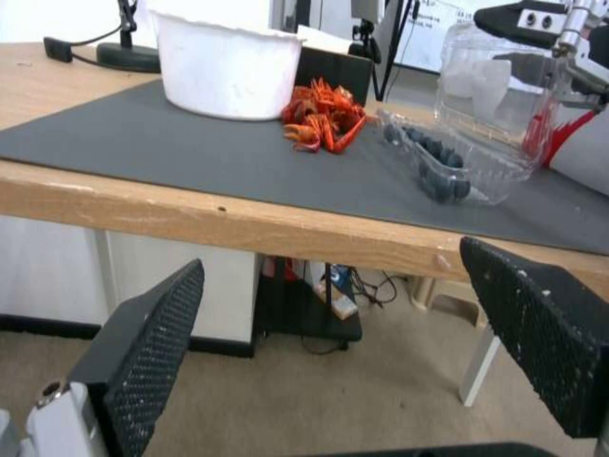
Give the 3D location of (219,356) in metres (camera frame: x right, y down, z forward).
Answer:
(-0.324, 0.359, 1.164)

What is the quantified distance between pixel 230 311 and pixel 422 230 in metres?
0.90

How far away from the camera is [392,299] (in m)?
1.58

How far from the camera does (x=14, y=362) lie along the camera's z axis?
40.76 inches

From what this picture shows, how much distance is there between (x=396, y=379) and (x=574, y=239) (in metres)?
0.95

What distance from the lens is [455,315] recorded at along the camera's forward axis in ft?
5.20

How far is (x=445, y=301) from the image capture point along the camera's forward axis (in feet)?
5.46

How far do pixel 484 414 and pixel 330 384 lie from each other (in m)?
0.59

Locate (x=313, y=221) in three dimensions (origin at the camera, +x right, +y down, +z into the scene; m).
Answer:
(0.009, -0.007, 0.321)

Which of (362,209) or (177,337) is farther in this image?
(362,209)

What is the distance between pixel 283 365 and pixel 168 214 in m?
0.96

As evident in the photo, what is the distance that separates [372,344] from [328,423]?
0.38 meters

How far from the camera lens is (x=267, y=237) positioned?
322mm

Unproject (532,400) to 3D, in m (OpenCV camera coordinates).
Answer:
(0.917, 0.516, 1.233)

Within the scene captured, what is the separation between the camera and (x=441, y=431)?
3.512 ft

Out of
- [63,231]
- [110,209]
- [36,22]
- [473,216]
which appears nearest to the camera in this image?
[110,209]

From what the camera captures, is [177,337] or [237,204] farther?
[237,204]

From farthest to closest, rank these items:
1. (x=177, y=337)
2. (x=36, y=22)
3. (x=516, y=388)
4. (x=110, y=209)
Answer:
1. (x=516, y=388)
2. (x=36, y=22)
3. (x=110, y=209)
4. (x=177, y=337)

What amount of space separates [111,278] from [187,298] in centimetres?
109.6

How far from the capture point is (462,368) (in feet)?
4.28

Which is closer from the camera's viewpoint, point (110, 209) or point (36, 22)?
point (110, 209)

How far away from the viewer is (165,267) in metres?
1.05

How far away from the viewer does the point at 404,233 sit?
33.2 cm
